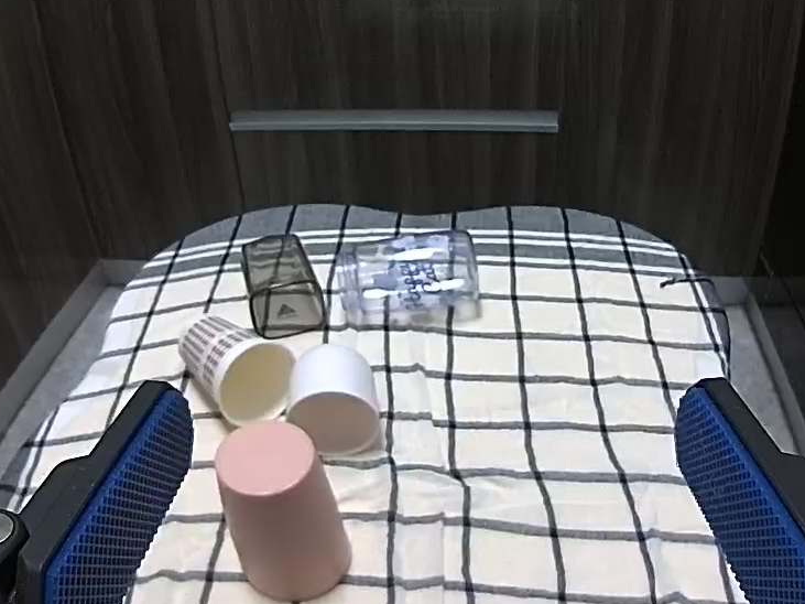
breadth of the white cup seen at <334, 402> - 0.060 metres
nearer the camera, the pink cup seen at <279, 503> or the white cup seen at <334, 402> - The pink cup
